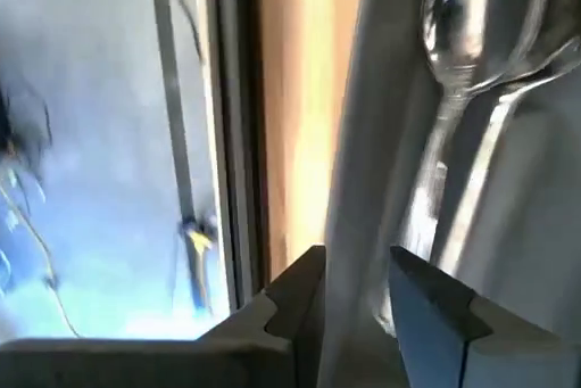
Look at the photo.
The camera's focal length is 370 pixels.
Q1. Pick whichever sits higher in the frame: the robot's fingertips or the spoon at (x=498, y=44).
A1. The spoon at (x=498, y=44).

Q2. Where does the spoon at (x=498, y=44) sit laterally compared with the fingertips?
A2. 0.051 metres to the right.

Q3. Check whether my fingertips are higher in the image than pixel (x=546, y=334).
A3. Yes.

